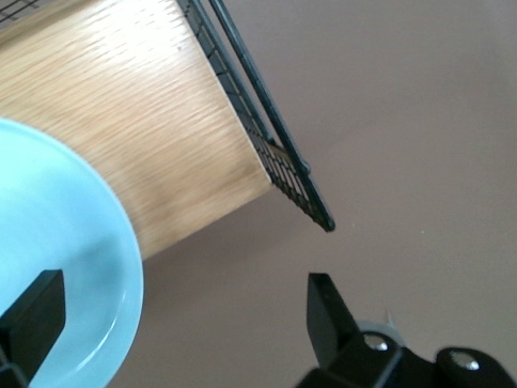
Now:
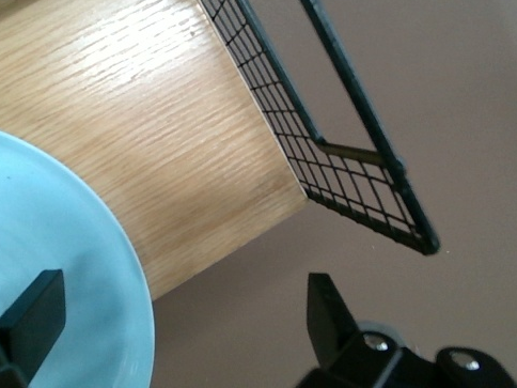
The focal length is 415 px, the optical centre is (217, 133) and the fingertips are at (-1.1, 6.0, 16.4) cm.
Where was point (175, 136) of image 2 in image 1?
[164, 131]
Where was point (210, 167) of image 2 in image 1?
[192, 156]
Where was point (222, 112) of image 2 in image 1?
[202, 113]
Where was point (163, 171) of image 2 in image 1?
[155, 158]
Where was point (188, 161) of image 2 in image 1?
[174, 151]
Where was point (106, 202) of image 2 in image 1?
[109, 182]
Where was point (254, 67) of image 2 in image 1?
[225, 79]
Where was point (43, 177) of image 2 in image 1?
[60, 161]
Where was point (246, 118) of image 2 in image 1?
[221, 117]
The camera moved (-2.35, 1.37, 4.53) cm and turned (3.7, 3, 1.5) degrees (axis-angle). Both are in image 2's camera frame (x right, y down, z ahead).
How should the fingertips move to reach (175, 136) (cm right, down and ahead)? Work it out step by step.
In image 1: (164, 131)
Lens distortion: small
With the camera's turn undone = (164, 131) rotated by (-3.7, -3, -1.5) degrees = (142, 160)
Disparity in x = 142 - 175 = -33 px
Pixels from centre = 142 - 217 = -75 px
Depth = (focal length · move right - pixels from centre · move ahead) / disparity = (415 · (-2.35) - (-75) · 4.53) / (-33) = (-975.25 - (-339.75)) / (-33) = -635.5 / (-33) = 19.3 cm
Right of the camera = (x - centre x) · depth / focal length = (175 - 217) · 19.3 / 415 = -2.0 cm
Down from the camera = (y - centre y) · depth / focal length = (136 - 133) · 19.3 / 415 = 0.1 cm
From the fingertips = (right, down, depth) - fingertips = (-2.0, 0.1, 19.3) - (-1.1, 6.0, 16.4) = (-0.9, -5.9, 2.9) cm
Between the fingers? no
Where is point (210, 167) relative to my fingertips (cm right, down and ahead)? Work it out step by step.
In image 1: (192, 156)
Lens distortion: small
With the camera's turn undone = (192, 156) rotated by (-3.7, -3, -1.5) degrees = (171, 184)
Disparity in x = 171 - 210 = -39 px
Pixels from centre = 171 - 217 = -46 px
Depth = (focal length · move right - pixels from centre · move ahead) / disparity = (415 · (-2.35) - (-46) · 4.53) / (-39) = (-975.25 - (-208.38)) / (-39) = -766.87 / (-39) = 19.7 cm
Right of the camera = (x - centre x) · depth / focal length = (210 - 217) · 19.7 / 415 = -0.3 cm
Down from the camera = (y - centre y) · depth / focal length = (167 - 133) · 19.7 / 415 = 1.6 cm
From the fingertips = (right, down, depth) - fingertips = (-0.3, 1.6, 19.7) - (-1.1, 6.0, 16.4) = (0.8, -4.4, 3.3) cm
Between the fingers? no
